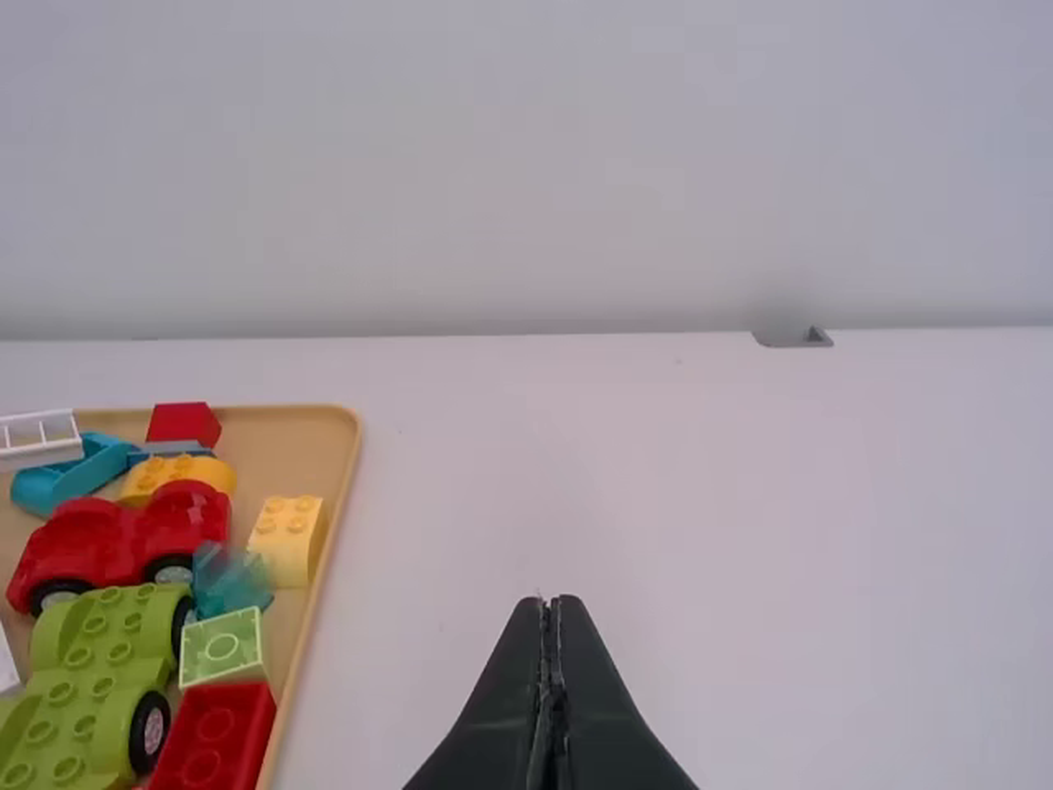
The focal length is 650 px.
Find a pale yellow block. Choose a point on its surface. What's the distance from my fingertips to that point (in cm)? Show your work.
Where the fingertips would meet: pixel (543, 634), depth ≈ 9.5 cm
Pale yellow block: pixel (288, 540), depth ≈ 33.0 cm
Ahead = object depth − fingertip depth = 33.0 − 9.5 = 23.5 cm
Right of the fingertips ≈ -13.1 cm
Down from the fingertips ≈ 3.8 cm
Straight-line distance = √(ahead² + right² + down²) = √(23.5² + (-13.1)² + 3.8²) = 27.2 cm
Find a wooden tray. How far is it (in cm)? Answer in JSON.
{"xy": [283, 435], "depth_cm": 43.7}
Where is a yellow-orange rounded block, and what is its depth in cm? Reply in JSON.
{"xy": [178, 474], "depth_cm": 36.7}
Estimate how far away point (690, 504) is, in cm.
38.5
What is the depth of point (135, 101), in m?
0.48
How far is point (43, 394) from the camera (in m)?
0.48
